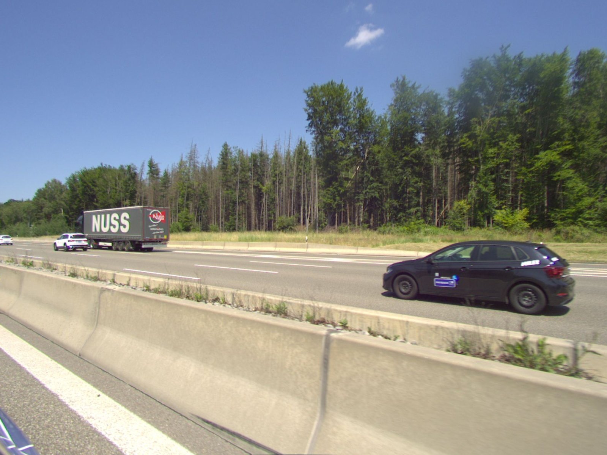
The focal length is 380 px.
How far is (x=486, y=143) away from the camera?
51.8 metres

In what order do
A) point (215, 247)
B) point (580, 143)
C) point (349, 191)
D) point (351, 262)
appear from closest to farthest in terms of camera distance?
point (351, 262) → point (215, 247) → point (580, 143) → point (349, 191)

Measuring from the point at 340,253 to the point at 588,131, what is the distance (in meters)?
36.8

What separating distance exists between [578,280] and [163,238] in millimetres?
29830

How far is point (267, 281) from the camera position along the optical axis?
12.8m

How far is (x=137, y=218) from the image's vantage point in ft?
108

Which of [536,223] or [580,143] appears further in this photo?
[536,223]

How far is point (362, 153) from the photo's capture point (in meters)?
71.4

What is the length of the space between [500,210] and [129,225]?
48.1 m

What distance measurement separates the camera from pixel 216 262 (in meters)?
22.7

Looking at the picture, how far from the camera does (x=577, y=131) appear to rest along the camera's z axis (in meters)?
46.1

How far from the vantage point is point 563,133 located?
47.2m

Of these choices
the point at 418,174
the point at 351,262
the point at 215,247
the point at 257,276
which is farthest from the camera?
the point at 418,174

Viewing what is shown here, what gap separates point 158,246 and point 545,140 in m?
46.9

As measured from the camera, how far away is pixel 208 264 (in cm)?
2128

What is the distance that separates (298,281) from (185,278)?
4098mm

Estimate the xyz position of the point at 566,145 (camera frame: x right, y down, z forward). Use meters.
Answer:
(31.74, -9.61, 46.43)

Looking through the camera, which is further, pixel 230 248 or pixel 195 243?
pixel 195 243

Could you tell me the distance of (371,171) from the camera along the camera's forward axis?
7109 cm

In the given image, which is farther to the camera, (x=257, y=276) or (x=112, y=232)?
(x=112, y=232)

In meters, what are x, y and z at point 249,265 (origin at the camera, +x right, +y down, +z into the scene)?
(-2.82, 1.96, 19.69)

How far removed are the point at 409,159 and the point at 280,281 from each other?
158ft

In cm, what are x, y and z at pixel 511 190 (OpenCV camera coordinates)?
(3034, -519, 5612)
